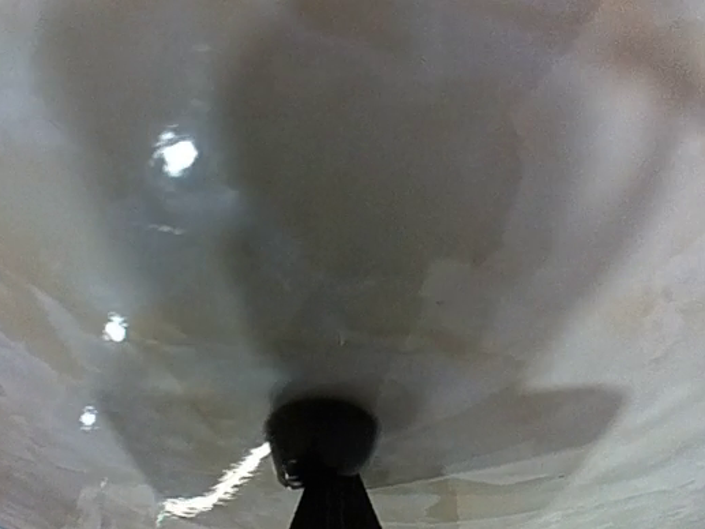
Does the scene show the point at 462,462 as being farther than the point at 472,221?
Yes

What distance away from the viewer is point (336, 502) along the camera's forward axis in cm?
7.8

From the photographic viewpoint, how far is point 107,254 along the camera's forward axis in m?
0.058

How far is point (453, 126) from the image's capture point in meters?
0.047

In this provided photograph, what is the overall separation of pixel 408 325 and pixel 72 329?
0.178 feet

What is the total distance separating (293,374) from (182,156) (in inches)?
1.53

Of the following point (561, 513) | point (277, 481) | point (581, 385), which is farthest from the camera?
point (561, 513)

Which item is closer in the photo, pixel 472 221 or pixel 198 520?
pixel 472 221

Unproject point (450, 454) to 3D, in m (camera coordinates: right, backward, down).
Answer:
(0.020, -0.089, 0.039)

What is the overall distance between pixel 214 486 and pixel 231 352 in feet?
0.174

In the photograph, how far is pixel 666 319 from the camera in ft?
0.218

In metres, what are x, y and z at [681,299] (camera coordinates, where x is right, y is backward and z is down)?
(0.054, -0.063, 0.006)

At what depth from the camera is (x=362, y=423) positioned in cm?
7.6

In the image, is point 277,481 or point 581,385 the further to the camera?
point 277,481

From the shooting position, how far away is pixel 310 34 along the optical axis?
41mm

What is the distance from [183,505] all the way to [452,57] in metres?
0.123

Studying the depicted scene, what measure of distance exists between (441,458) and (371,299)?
48 mm

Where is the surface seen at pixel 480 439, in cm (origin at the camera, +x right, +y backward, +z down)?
(2.6, -8.6, 3.5)

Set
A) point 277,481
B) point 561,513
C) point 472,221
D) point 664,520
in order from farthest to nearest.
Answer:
1. point 664,520
2. point 561,513
3. point 277,481
4. point 472,221

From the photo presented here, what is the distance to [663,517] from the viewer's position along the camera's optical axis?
13.7cm

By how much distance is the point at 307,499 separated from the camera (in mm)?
79

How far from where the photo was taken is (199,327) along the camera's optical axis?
0.217ft

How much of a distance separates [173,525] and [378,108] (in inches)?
5.38
